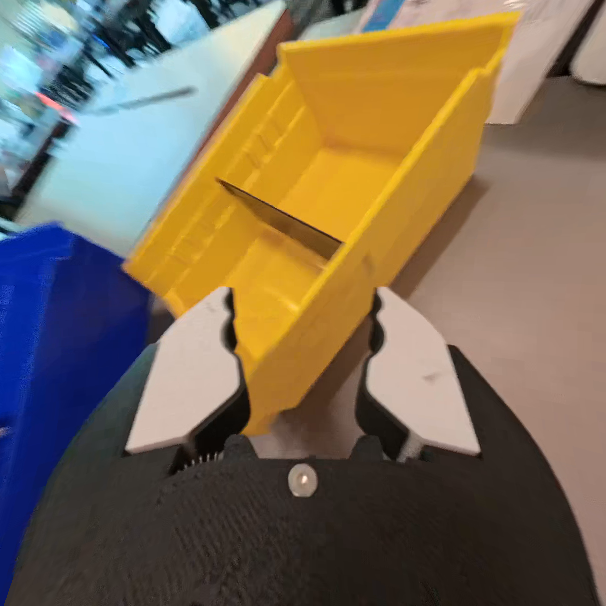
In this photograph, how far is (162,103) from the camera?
591 millimetres

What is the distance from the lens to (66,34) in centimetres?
366.5

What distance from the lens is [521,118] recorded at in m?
0.218

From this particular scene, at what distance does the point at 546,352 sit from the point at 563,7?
316mm

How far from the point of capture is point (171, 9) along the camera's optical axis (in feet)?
10.906

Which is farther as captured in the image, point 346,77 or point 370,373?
point 346,77

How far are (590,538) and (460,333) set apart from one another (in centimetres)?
11.7

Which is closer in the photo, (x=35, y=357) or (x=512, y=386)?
(x=512, y=386)

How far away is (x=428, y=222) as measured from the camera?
204 millimetres

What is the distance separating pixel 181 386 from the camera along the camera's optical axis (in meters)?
0.073

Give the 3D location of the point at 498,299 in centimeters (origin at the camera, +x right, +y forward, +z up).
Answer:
(14.1, 18.3, 0.2)

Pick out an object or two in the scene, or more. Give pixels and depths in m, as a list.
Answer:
- beige tabletop (524, 262): 0.183 m
- black divider (285, 219): 0.233 m
- yellow bin (354, 183): 0.278 m

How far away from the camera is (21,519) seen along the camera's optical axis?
17.3 centimetres

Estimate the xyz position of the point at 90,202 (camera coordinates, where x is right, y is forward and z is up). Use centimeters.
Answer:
(-51.5, 61.5, 24.3)

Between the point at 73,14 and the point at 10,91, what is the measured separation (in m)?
1.444

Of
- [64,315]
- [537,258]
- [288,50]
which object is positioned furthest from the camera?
[288,50]

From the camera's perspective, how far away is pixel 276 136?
28.6 cm

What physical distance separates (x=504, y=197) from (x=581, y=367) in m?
0.134
